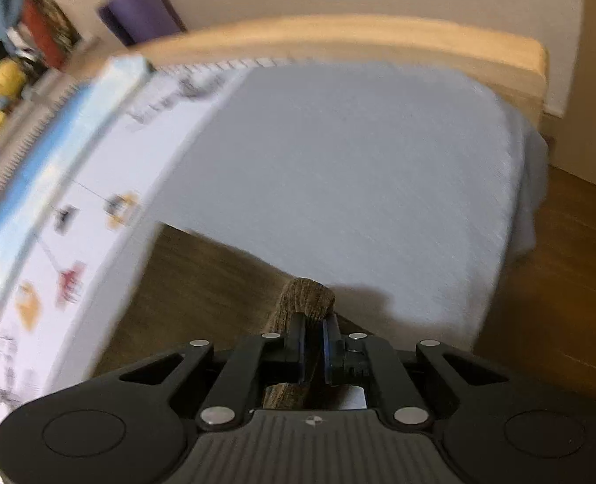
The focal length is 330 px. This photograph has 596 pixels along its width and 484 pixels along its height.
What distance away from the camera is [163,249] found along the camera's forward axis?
0.33 metres

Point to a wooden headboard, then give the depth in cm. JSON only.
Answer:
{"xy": [362, 43], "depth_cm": 35.5}

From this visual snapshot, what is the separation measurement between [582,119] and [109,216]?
941mm

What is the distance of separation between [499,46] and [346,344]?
374 mm

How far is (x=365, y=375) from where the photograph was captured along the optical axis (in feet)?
0.28

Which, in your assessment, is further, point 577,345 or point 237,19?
point 237,19

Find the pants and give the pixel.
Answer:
[307,297]

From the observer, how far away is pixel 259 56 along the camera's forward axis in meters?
0.47

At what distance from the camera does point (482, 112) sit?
0.28 m

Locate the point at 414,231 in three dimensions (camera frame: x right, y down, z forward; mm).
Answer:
(94, -9, 253)

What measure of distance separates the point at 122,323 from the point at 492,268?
0.35 m

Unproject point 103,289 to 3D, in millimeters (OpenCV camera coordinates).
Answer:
(-253, 61, 370)

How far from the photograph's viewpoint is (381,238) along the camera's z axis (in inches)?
10.28

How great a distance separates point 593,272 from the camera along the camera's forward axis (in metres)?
0.49

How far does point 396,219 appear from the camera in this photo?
26.4 centimetres

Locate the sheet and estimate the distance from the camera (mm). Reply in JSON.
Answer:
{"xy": [341, 159], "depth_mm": 316}

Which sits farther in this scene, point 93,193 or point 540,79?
point 93,193

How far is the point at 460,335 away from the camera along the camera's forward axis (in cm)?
20.4

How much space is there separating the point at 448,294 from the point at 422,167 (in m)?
0.12

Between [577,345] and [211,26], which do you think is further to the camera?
[211,26]

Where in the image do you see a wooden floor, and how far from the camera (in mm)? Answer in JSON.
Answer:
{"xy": [582, 278], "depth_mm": 501}
